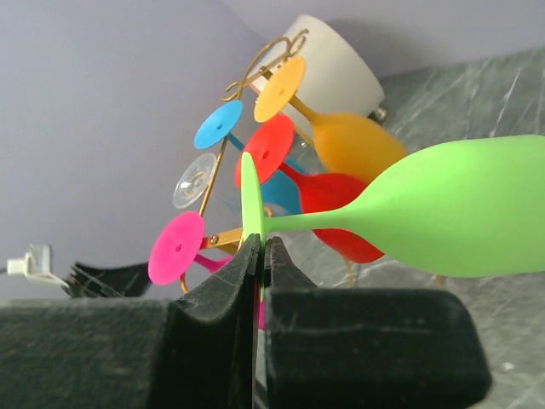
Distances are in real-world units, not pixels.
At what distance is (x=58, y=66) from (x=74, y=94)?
5.3 cm

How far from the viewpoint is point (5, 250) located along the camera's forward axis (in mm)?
615

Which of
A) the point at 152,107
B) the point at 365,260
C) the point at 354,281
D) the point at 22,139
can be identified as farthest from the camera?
the point at 152,107

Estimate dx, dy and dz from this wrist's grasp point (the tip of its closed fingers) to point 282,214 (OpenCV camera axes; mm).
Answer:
(7, -2, 268)

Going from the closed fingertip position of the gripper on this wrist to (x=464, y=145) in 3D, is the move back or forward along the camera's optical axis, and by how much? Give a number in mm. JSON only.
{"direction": "forward", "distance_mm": 27}

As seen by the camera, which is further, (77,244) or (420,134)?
(77,244)

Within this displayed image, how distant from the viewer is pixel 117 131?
701 mm

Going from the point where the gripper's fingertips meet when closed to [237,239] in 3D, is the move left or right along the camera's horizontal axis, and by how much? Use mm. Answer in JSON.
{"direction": "left", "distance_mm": 31}

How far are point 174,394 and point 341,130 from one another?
0.346 m

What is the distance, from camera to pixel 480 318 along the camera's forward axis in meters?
0.413

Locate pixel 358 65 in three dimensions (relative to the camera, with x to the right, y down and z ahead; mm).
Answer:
(142, -242, 590)

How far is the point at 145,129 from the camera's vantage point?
0.731 m

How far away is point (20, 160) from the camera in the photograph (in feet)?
2.005

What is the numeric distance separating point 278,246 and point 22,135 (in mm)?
688

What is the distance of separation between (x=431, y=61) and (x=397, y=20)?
118 millimetres

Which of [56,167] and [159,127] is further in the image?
[159,127]

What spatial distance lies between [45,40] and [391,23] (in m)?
0.644

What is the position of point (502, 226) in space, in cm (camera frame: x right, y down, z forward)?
(10.6, 1.1, 15.7)

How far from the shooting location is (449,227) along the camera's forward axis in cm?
16.0

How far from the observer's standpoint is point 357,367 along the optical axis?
0.029 metres

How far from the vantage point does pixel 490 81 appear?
22.37 inches

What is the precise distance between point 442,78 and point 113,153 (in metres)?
0.684

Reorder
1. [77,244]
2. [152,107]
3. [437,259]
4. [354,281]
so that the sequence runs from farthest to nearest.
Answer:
[152,107]
[77,244]
[354,281]
[437,259]

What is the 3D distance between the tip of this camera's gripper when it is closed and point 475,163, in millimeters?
108

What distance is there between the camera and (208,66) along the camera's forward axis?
79.2cm

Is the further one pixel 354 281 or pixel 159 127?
pixel 159 127

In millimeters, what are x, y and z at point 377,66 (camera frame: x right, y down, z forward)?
(228, -312, 768)
